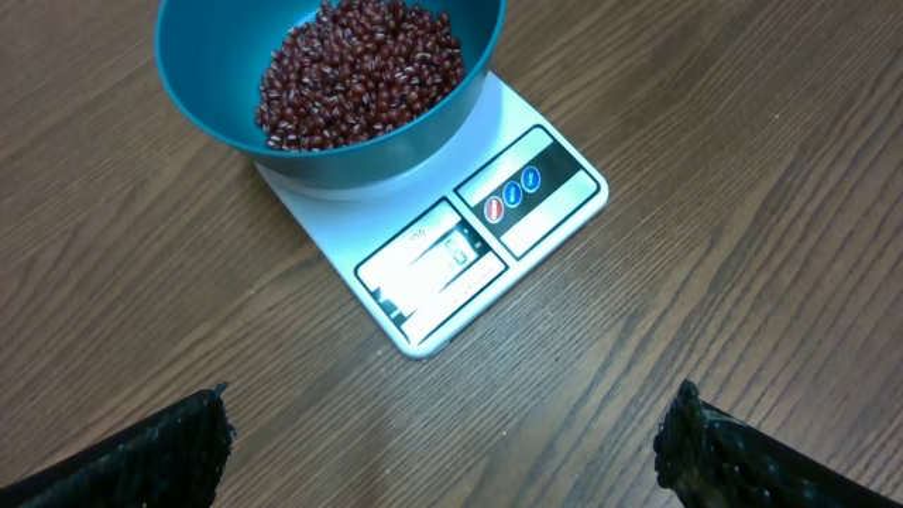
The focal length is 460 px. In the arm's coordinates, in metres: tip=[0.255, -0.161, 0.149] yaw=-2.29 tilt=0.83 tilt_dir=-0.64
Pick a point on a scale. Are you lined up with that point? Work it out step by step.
Scale: at (431, 237)
Spot straight below the gripper: (476, 426)
Gap right in the picture ≈ -0.024 m
Gap up in the picture ≈ 0.099 m
Picture right, in the arm's axes = (cos(yaw), sin(yaw)) = (cos(-2.29), sin(-2.29)) = (-0.659, -0.752)
Picture up, in the arm's axes = (-sin(yaw), cos(yaw)) = (0.752, -0.659)
Move = gap right × picture right + gap up × picture up = -0.024 × (-0.659, -0.752) + 0.099 × (0.752, -0.659) = (0.090, -0.047) m
Target = tip + move = (0.255, -0.161) + (0.090, -0.047) = (0.345, -0.208) m
Distance to move = √(0.090² + (-0.047)²) = 0.102 m
Lined up (within 0.02 m)? 0.102 ≥ 0.02, so no
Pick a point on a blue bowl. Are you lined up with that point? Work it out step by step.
Blue bowl: at (217, 35)
Spot straight below the gripper: (476, 426)
Gap right in the picture ≈ -0.136 m
Gap up in the picture ≈ 0.197 m
Picture right, in the arm's axes = (cos(yaw), sin(yaw)) = (cos(-2.29), sin(-2.29)) = (-0.659, -0.752)
Picture up, in the arm's axes = (-sin(yaw), cos(yaw)) = (0.752, -0.659)
Move = gap right × picture right + gap up × picture up = -0.136 × (-0.659, -0.752) + 0.197 × (0.752, -0.659) = (0.238, -0.028) m
Target = tip + move = (0.255, -0.161) + (0.238, -0.028) = (0.493, -0.189) m
Distance to move = √(0.238² + (-0.028)²) = 0.240 m
Lined up (within 0.02 m)? 0.240 ≥ 0.02, so no
